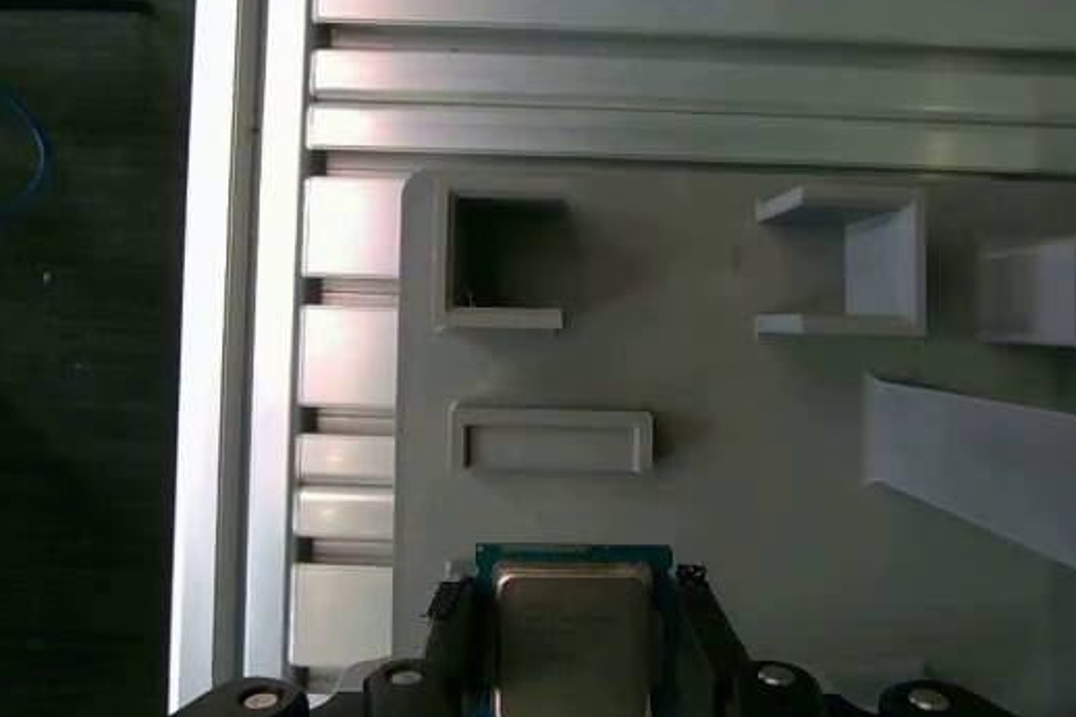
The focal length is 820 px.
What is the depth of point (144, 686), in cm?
107.8
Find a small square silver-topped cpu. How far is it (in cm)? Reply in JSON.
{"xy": [578, 647], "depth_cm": 14.8}
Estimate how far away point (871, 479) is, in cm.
24.7
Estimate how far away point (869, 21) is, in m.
0.26
